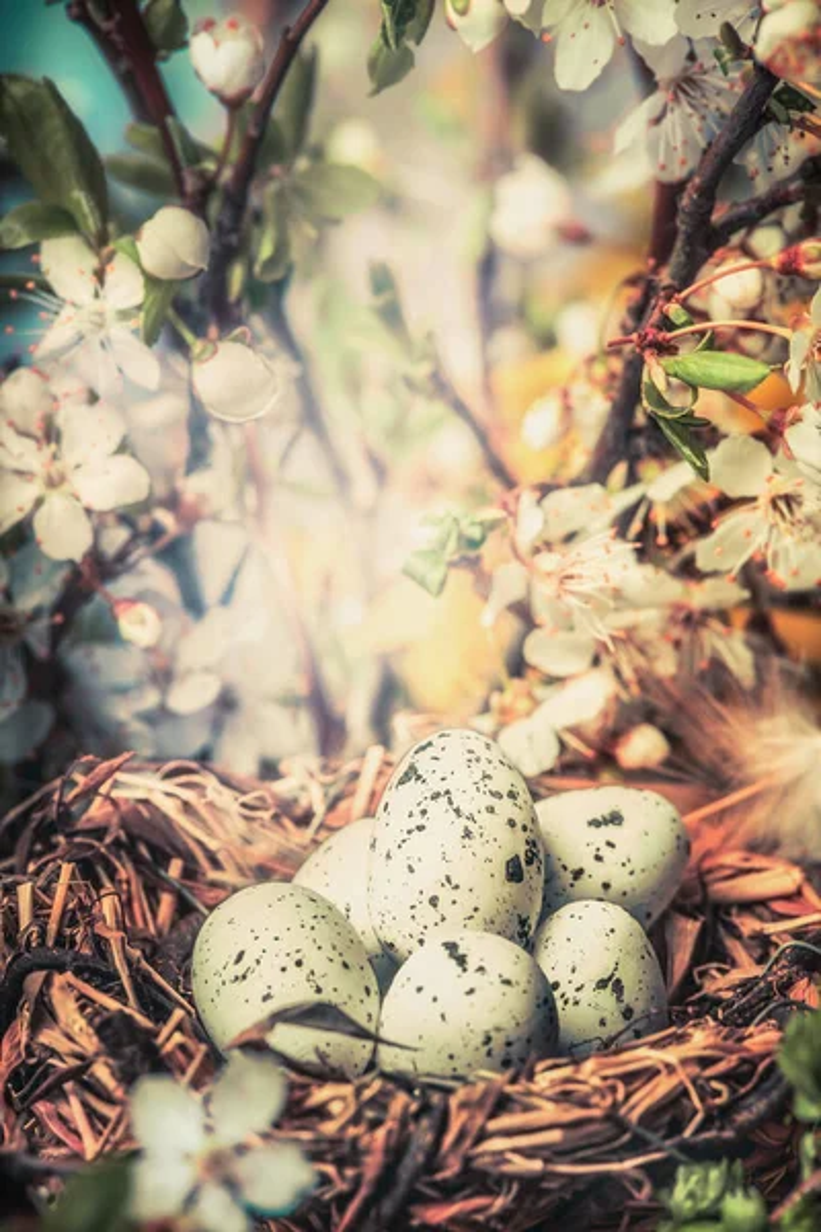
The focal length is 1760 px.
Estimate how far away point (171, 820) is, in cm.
26.1
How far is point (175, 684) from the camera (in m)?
0.286
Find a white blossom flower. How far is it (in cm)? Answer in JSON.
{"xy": [95, 317], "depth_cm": 25.0}
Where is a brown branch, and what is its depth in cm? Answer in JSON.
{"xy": [678, 261], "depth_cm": 23.7}
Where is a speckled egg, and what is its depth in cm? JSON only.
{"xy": [454, 847], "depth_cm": 23.4}
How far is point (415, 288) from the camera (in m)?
0.346
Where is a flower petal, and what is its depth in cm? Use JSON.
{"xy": [247, 1097], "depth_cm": 19.4}
